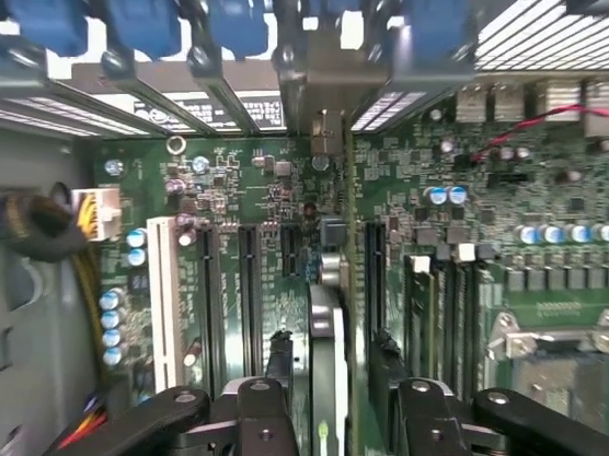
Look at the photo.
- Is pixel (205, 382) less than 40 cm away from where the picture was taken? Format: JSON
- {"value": true}
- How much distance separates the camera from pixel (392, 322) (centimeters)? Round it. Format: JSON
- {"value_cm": 22}
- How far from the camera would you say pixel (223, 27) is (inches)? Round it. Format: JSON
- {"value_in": 4}
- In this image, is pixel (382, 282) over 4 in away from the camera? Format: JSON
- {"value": true}
